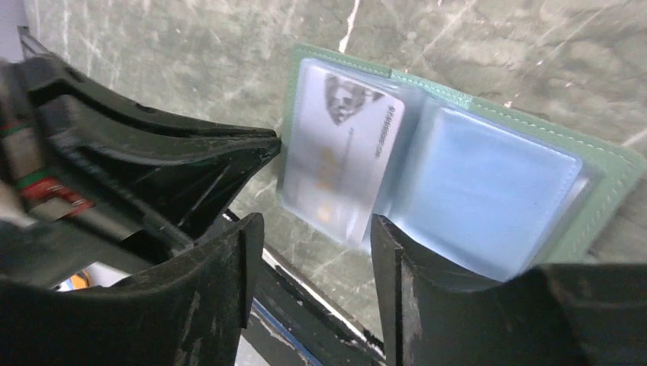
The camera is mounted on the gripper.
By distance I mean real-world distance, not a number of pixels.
From the spot at pixel (117, 226) to the spot at pixel (533, 185) it is 0.163 m.
Looking through the camera, the spot at pixel (56, 235) is about 0.111 m away.
The distance from the camera to the spot at pixel (533, 185) is 0.128 m.
Looking through the camera, the spot at pixel (571, 153) is about 0.122 m away.
The extra depth of the spot at pixel (117, 226) over the spot at pixel (210, 271) is 0.042 m.
Comparing how far the spot at pixel (132, 117) and the spot at pixel (56, 46) are from the camera, the farther is the spot at pixel (56, 46).
